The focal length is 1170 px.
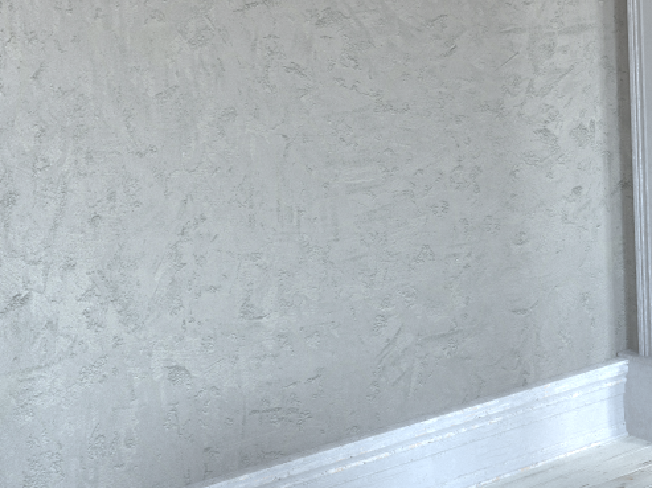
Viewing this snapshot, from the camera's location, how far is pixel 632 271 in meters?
4.28

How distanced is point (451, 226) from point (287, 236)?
63 centimetres

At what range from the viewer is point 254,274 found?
3449 millimetres

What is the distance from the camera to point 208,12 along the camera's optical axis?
3261 mm

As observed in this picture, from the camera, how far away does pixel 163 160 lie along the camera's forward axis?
324 cm

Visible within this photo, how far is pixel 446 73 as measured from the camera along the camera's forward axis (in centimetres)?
375

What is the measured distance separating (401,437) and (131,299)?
1044 mm

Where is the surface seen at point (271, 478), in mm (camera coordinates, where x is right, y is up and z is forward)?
(-162, -694, 3517)

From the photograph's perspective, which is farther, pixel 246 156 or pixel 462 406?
pixel 462 406

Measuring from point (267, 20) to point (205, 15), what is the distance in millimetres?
202

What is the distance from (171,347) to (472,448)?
1200 mm

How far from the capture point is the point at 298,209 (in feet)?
11.5

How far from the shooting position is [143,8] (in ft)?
10.3

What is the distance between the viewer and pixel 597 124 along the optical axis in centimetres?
414

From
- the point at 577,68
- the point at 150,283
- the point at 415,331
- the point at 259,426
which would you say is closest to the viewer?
the point at 150,283

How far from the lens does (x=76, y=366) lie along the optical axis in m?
3.18

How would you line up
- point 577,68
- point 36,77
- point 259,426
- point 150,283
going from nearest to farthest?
point 36,77
point 150,283
point 259,426
point 577,68

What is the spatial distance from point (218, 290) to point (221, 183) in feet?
1.02

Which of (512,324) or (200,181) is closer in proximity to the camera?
(200,181)

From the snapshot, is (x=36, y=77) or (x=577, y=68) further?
(x=577, y=68)

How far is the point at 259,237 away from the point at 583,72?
4.56 feet

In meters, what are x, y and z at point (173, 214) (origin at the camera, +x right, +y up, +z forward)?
(-0.43, 0.08, 3.28)

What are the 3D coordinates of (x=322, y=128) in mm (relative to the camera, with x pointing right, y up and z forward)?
(-12, 347, 3514)
